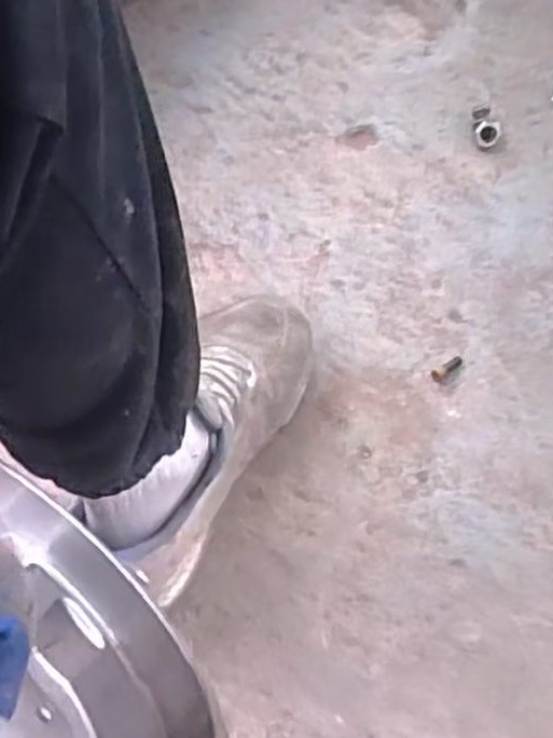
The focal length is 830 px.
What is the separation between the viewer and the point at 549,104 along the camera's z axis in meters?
0.87

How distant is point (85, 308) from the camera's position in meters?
0.35

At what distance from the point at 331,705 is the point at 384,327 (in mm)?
331

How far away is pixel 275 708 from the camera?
623mm

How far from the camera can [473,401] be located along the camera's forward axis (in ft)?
2.40

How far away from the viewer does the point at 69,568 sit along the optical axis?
0.40 m

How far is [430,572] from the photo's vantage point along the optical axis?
66.8 centimetres

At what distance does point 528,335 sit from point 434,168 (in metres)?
0.20

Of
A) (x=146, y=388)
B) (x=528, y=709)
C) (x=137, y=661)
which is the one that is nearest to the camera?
(x=137, y=661)

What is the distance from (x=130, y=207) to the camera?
352 millimetres

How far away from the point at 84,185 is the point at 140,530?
31.4 centimetres

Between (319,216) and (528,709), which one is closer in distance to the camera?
(528,709)

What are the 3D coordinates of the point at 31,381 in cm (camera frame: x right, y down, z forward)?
(-11.1, 0.6, 37.4)

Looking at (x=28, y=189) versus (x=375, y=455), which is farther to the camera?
(x=375, y=455)

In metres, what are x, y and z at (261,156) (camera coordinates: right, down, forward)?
(-0.016, -0.209, 0.843)

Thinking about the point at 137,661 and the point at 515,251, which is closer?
the point at 137,661

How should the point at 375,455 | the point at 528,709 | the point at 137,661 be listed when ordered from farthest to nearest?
the point at 375,455
the point at 528,709
the point at 137,661

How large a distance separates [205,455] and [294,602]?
0.16 meters

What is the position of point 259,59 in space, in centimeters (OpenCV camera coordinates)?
(-1.9, -32.1, 89.2)

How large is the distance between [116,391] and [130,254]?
3.04 inches

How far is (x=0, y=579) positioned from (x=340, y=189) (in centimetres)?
67.8

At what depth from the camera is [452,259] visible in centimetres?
79.6

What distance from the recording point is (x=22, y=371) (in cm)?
36.5
